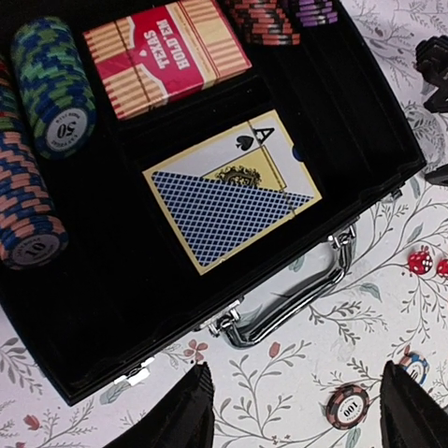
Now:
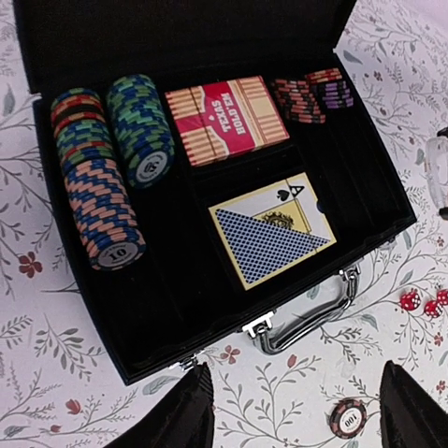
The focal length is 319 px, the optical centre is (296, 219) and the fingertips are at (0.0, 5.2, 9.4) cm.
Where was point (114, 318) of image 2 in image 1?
[45, 326]
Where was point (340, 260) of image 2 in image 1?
[328, 224]
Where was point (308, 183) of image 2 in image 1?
[279, 124]
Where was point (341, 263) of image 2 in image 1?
[330, 227]
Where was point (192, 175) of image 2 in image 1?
[119, 131]
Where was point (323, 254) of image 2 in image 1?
[303, 218]
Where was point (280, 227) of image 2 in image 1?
[242, 187]
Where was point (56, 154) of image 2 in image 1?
out of view
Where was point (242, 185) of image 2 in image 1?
[187, 136]
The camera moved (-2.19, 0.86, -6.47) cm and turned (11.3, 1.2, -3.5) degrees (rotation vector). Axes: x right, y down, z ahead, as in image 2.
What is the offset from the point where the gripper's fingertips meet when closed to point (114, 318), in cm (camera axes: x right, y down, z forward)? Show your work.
In image 1: (45, 326)
Lens distortion: too large to triangulate
Depth: about 17.5 cm
Right of the camera: about -11.7 cm
Down from the camera: about 6.3 cm
From the fingertips = (right, down, depth) - fingertips = (-11.7, 6.3, 17.5) - (0.0, 5.2, 9.4) = (-11.7, 1.1, 8.1) cm
Between the fingers? no
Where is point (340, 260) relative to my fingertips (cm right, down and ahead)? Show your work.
In image 1: (328, 224)
Lens distortion: small
Without the rotation = (328, 224) rotated by (-11.3, -1.2, 3.5) degrees = (320, 290)
Shift in y = 290 - 260 = 30 px
Pixels from centre = 290 - 219 = 71 px
Depth = (focal length * move down - pixels from centre * move ahead) / shift = (319 * 0.86 - 71 * (-6.47)) / 30 = (274.34 - (-459.37)) / 30 = 733.71 / 30 = 24.5 cm
Right of the camera = (x - centre x) * depth / focal length = (340 - 296) * 24.5 / 319 = 3.4 cm
Down from the camera = (y - centre y) * depth / focal length = (260 - 219) * 24.5 / 319 = 3.1 cm
From the fingertips = (right, down, depth) - fingertips = (3.4, 3.1, 24.5) - (0.0, 5.2, 9.4) = (3.4, -2.1, 15.1) cm
Between the fingers? no
